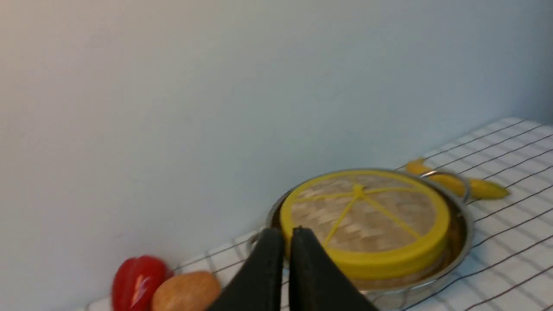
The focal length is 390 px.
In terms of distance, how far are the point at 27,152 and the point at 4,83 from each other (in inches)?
3.57

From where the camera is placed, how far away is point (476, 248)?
52.8 centimetres

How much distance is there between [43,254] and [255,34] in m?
0.439

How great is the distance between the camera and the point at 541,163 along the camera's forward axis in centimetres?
67.0

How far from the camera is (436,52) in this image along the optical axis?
0.728 meters

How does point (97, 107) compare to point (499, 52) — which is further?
point (499, 52)

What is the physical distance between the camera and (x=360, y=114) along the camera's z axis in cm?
71.1

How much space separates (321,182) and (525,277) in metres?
0.283

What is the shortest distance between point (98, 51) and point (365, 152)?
19.15 inches

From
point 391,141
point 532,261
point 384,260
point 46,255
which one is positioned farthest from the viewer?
point 391,141

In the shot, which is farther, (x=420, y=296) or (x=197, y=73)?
(x=197, y=73)

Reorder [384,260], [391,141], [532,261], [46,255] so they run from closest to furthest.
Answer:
1. [384,260]
2. [532,261]
3. [46,255]
4. [391,141]

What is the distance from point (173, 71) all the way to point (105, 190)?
0.197 meters

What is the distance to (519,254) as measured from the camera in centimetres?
50.8

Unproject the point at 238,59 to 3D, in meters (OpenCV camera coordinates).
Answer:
(-0.059, -0.147, 0.567)

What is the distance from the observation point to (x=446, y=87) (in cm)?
77.5

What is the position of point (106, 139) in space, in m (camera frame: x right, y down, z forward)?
(-0.234, -0.029, 0.533)

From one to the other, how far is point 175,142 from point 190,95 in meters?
0.074

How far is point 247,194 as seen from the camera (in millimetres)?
669

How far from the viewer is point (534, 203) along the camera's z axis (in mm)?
586

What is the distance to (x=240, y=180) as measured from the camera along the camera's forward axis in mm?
652

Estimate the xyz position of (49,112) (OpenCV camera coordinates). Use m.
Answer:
(-0.286, -0.061, 0.490)

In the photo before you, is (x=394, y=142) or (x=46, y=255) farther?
(x=394, y=142)
